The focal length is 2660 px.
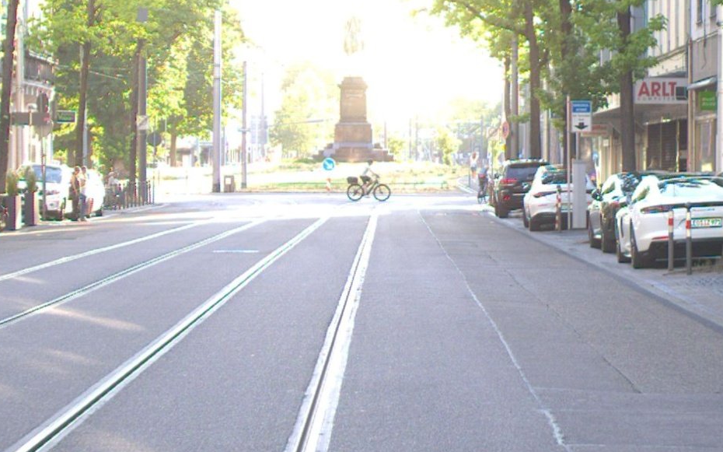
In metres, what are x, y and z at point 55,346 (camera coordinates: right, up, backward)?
(-2.43, -0.95, -21.27)

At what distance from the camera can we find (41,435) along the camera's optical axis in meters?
14.7

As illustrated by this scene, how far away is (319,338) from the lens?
22.7 meters

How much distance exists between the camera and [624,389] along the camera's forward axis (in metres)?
18.1

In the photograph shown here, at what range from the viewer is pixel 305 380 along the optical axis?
18501 millimetres

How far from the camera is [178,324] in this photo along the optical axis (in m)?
24.7

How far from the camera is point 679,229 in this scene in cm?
3875

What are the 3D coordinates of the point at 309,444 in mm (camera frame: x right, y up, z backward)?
(-280, -1166, -14340)

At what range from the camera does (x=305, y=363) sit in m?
20.0

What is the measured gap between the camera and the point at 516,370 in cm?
1924

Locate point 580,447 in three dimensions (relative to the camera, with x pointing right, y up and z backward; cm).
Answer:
(118, -119, -1437)

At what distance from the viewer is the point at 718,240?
127 ft
